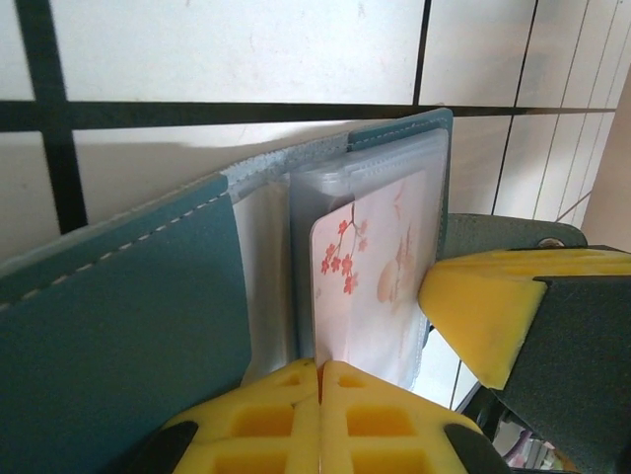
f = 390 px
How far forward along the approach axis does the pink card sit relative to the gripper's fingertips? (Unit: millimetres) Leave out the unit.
19
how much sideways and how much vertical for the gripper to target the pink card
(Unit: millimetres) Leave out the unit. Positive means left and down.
-14, -25
